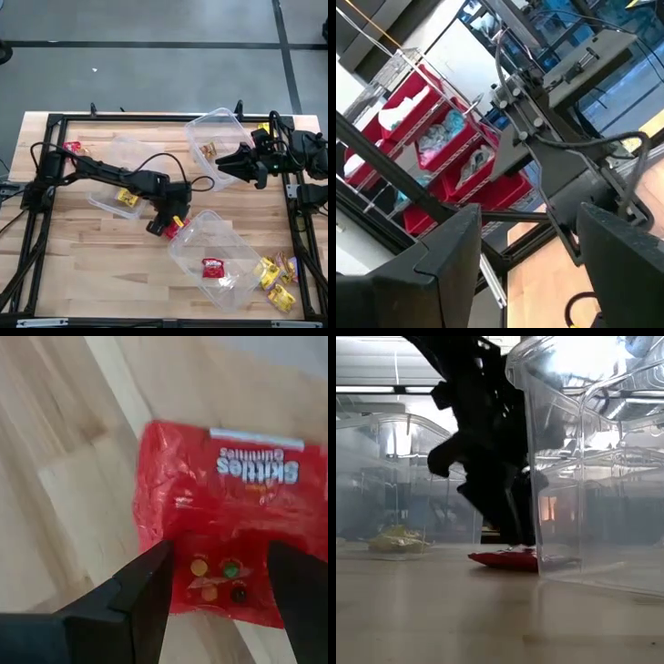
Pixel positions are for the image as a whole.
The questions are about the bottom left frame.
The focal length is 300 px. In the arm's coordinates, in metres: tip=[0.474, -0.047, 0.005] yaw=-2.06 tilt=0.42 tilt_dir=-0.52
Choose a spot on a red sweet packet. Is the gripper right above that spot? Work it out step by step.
Red sweet packet: pixel (259, 509)
Going straight down, the gripper lands at: (224, 552)
Offset right in the image ≈ 0.013 m
Offset up in the image ≈ 0.016 m
Image right, in the arm's axes = (cos(yaw), sin(yaw)) = (cos(-2.06), sin(-2.06)) = (-0.470, -0.883)
Image up, in the arm's axes = (-sin(yaw), cos(yaw)) = (0.883, -0.470)
Move = offset right * image right + offset up * image up = 0.013 * (-0.470, -0.883) + 0.016 * (0.883, -0.470) = (0.008, -0.019) m
New position = tip + move = (0.474, -0.047) + (0.008, -0.019) = (0.482, -0.066) m
Length of the move = sqrt(0.008^2 + (-0.019)^2) = 0.021 m
Lined up (within 0.02 m)? 0.021 >= 0.02, so no
